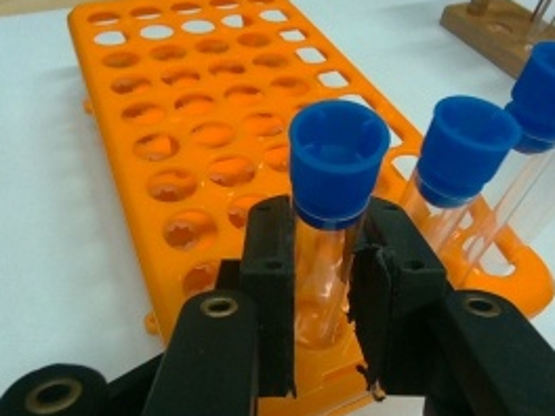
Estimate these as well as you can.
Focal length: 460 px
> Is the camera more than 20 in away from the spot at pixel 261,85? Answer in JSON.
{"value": false}
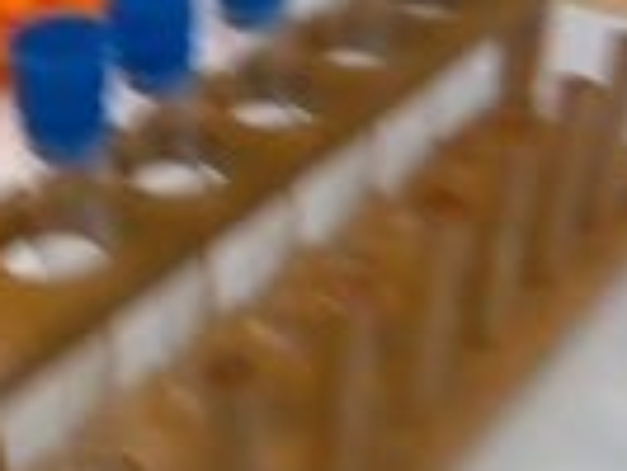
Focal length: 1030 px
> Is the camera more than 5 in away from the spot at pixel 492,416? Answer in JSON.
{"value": true}
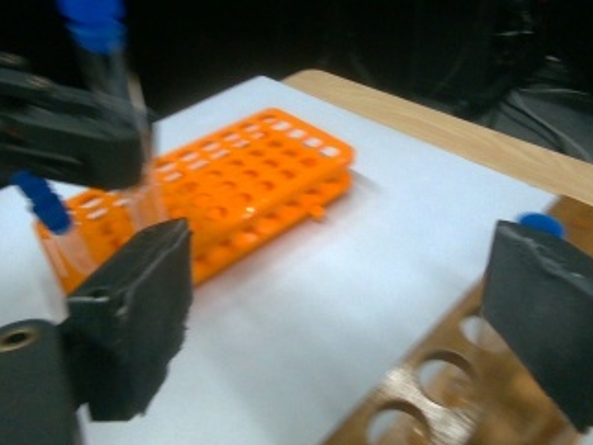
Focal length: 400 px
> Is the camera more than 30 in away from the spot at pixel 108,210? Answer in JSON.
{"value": false}
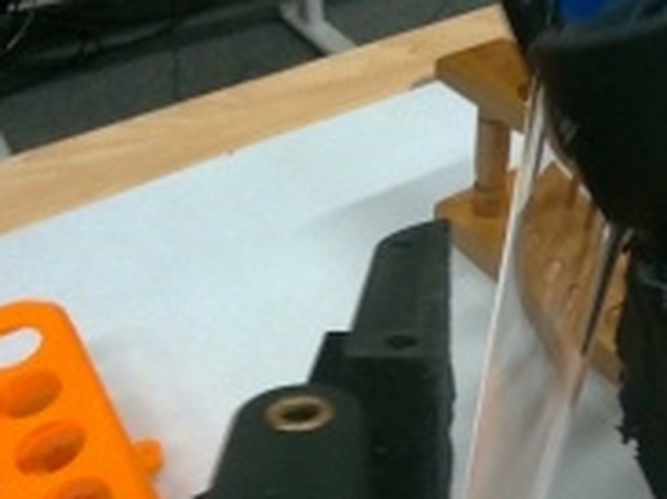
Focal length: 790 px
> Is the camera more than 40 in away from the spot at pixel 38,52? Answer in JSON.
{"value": true}
